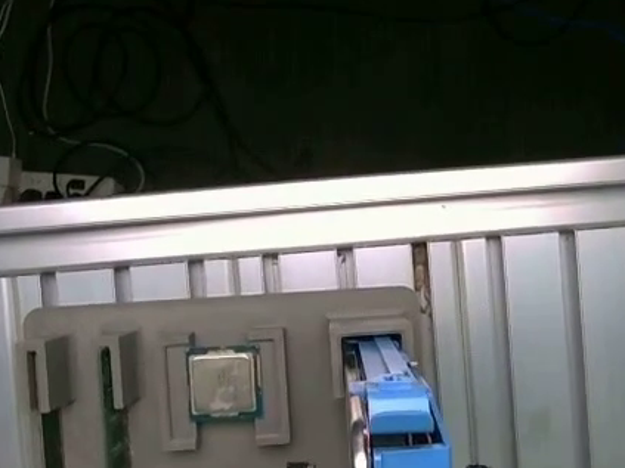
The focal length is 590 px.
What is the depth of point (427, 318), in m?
0.32
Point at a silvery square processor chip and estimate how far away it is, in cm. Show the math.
Location: (222, 374)
Endpoints: (222, 347), (225, 418)
Size in the image = sqrt((225 - 222)**2 + (418 - 347)**2) = 71 px
Real size ~ 3.6 cm
Distance = focal length * real size / size in the image = 590 * 3.6 / 71 = 29.9 cm
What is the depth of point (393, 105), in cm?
114.4
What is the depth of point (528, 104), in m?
1.15
